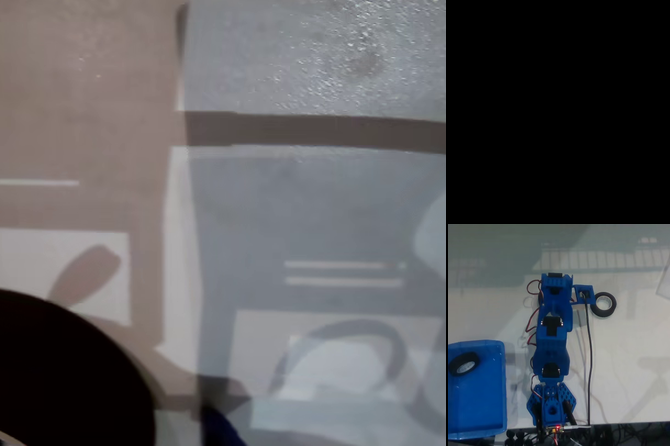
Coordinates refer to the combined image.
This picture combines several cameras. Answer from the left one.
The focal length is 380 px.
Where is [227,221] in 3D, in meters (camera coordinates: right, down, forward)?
(0.001, 0.000, 0.074)

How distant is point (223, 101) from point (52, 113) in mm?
31

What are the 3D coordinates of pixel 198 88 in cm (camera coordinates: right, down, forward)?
(-0.4, -2.3, 6.5)

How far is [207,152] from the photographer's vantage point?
6.9 cm

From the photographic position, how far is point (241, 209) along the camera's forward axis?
0.240ft

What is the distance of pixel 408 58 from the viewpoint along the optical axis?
6.3cm

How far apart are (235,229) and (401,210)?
3.0 centimetres

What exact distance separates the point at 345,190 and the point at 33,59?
5.9 centimetres

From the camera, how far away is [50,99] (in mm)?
65

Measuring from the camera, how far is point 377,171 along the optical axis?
70 millimetres

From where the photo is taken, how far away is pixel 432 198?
7.3 centimetres

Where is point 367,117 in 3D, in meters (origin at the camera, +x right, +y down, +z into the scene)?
(0.024, -0.018, 0.067)

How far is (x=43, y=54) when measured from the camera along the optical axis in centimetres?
6.2

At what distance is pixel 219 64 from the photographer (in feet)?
0.207

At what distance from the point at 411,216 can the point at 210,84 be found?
0.044 meters

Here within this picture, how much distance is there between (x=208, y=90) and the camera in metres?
0.065

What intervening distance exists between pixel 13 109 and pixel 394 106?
0.215 feet
